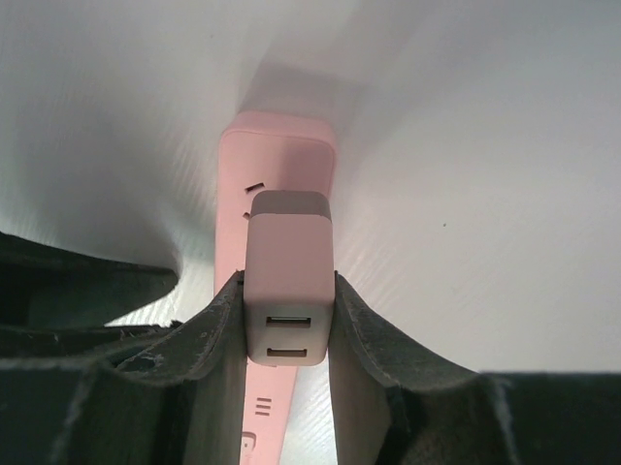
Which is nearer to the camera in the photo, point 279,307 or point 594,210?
point 279,307

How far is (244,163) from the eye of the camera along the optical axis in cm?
15.2

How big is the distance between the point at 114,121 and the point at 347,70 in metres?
0.099

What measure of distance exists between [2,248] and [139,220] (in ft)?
0.191

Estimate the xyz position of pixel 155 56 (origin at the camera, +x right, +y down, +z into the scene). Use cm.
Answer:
(-6.0, -6.8, 15.9)

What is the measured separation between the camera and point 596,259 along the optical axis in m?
0.207

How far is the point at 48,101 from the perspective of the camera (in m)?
0.169

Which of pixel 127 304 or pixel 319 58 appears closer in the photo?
pixel 319 58

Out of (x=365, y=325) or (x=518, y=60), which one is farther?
(x=518, y=60)

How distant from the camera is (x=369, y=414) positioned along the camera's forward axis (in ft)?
0.204

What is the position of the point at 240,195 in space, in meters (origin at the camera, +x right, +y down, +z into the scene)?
(-0.027, -0.014, 0.158)

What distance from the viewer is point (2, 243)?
15.8 cm

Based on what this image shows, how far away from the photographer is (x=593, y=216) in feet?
0.637

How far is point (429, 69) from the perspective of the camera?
16.0cm

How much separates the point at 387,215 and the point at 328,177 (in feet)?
0.171

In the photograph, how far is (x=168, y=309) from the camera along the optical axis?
23.2 centimetres

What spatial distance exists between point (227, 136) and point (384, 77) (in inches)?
2.57
